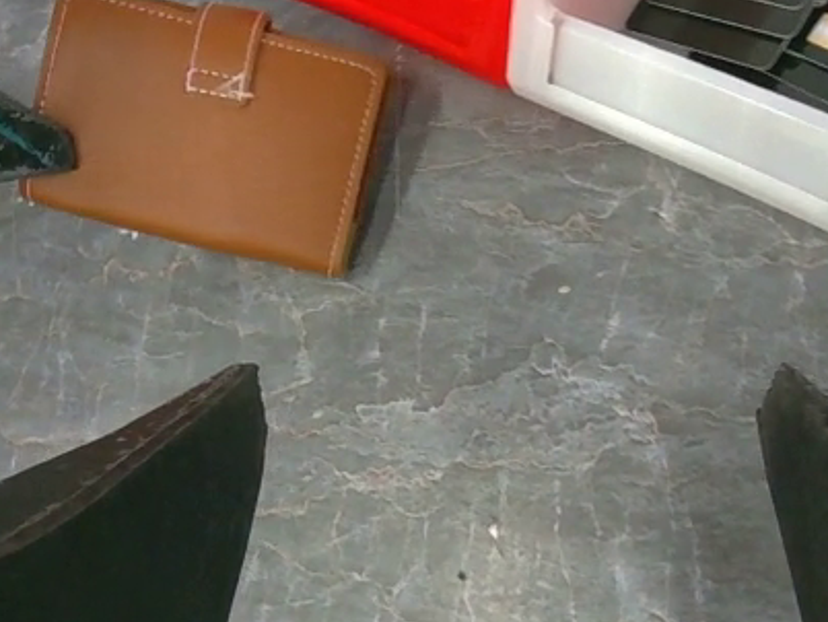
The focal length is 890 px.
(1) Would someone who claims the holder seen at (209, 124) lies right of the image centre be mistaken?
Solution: yes
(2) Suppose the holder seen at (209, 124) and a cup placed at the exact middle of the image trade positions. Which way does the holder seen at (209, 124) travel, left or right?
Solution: right
